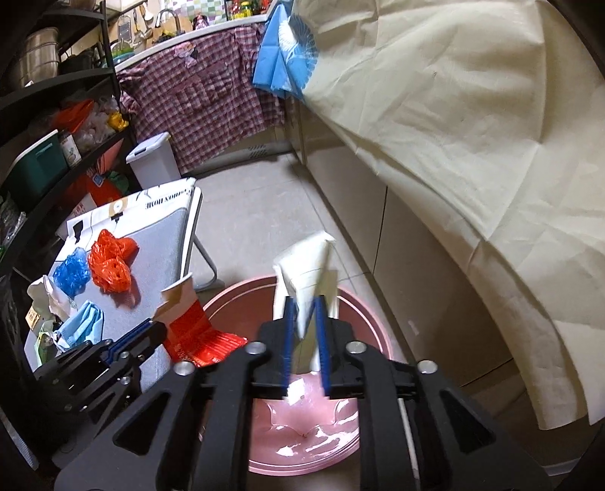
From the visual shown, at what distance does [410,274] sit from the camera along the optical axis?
324mm

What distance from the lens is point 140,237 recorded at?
0.347 m

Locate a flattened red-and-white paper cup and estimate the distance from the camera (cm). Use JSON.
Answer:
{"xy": [189, 321], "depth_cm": 18.3}

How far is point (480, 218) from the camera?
106 millimetres

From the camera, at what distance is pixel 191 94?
0.849 meters

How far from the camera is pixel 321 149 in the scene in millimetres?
632

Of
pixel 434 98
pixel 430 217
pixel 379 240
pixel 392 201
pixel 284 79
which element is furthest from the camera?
pixel 284 79

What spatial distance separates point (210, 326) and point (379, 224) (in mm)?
325

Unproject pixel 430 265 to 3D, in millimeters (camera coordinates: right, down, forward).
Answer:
(164, 23, 265)

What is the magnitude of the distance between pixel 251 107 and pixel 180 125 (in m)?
0.377

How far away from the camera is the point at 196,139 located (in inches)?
40.01

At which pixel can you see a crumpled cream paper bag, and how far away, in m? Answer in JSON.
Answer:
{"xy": [306, 264], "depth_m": 0.134}

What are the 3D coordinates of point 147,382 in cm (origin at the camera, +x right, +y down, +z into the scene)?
(-15.5, 13.5, 16.5)

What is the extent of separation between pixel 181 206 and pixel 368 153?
329mm

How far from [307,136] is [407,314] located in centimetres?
65.6

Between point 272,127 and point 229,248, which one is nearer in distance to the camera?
point 229,248

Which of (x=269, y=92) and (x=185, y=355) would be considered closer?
(x=185, y=355)

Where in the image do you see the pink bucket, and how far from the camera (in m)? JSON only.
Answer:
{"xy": [359, 325], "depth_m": 0.271}

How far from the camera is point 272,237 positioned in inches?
30.74

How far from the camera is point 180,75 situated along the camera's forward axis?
76.2cm
